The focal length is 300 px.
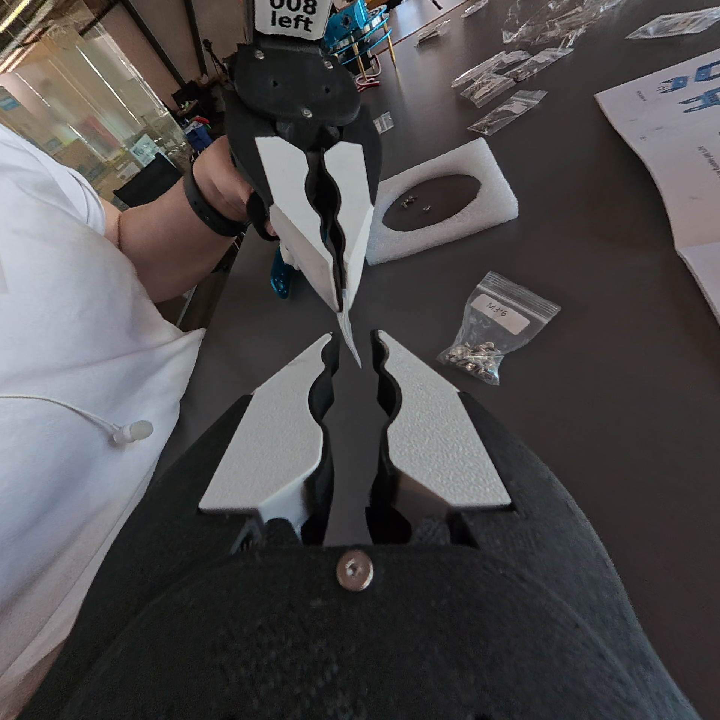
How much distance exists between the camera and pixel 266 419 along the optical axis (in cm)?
8.5

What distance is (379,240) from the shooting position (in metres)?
0.252

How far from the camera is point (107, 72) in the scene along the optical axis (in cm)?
272.6

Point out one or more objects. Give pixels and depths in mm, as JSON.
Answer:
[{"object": "bag", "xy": [349, 337], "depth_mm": 181}, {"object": "blue metal bracket", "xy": [280, 280], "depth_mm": 278}, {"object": "open instruction booklet", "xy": [670, 136], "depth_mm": 191}]

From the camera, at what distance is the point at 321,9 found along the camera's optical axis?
0.162m

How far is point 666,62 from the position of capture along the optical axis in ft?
0.810

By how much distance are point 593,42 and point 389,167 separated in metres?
0.236

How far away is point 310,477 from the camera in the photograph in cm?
7.0

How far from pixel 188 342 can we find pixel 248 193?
157 mm

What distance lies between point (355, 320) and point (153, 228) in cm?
24.5

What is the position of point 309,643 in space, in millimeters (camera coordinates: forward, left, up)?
(43, 7, -40)

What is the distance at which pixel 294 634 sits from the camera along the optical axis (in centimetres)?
4.3

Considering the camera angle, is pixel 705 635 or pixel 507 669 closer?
pixel 507 669

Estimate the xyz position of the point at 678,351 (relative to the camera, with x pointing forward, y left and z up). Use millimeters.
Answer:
(133, -141, 4)

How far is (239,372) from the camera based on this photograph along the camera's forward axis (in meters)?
0.254

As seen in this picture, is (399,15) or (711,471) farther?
(399,15)

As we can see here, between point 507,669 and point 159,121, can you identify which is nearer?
point 507,669

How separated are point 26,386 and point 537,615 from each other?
0.843 feet
